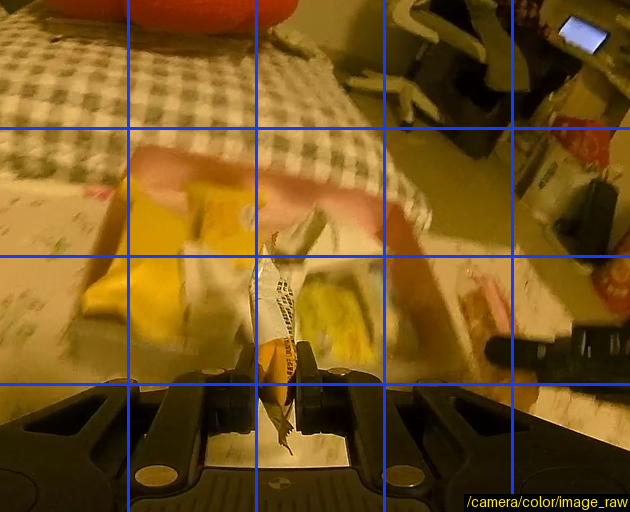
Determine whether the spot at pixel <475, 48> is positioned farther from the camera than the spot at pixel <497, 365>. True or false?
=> True.
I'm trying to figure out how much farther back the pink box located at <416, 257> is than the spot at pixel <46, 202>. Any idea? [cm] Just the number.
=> 6.8
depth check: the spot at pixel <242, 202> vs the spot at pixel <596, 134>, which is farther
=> spot at pixel <596, 134>
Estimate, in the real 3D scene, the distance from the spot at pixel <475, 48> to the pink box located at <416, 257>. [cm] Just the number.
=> 150.2
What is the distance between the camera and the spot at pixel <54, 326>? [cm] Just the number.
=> 22.5
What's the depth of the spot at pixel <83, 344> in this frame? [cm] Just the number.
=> 20.0
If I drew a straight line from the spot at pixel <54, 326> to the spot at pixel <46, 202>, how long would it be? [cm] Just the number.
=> 12.3
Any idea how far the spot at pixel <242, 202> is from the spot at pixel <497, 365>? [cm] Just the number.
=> 21.2
